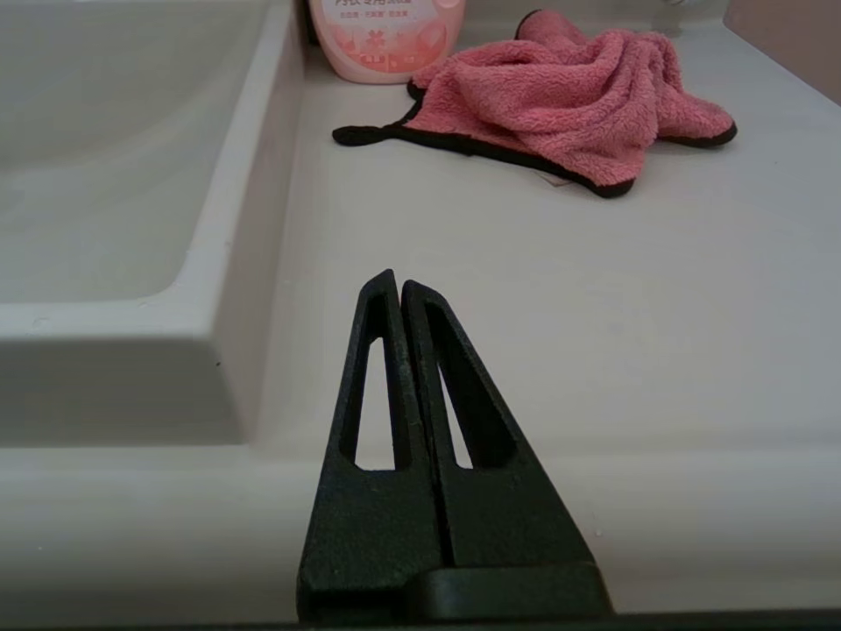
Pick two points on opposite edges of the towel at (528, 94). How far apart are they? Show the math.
Physical span ≈ 20.0 cm
Edges: (417, 72), (735, 136)
Span in pixels = √((735 - 417)² + (136 - 72)²) = 324 px
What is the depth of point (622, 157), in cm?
29.8
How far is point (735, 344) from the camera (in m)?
0.23
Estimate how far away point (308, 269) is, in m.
0.26
